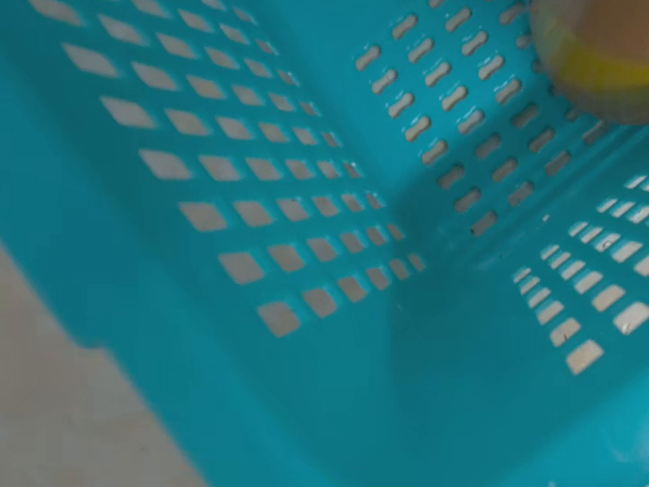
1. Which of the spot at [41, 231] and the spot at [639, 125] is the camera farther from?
the spot at [639, 125]
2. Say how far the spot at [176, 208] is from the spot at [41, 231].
17 mm
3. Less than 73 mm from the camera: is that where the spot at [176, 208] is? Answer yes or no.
no
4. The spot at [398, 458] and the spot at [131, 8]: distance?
99 mm
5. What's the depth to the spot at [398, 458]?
83 mm
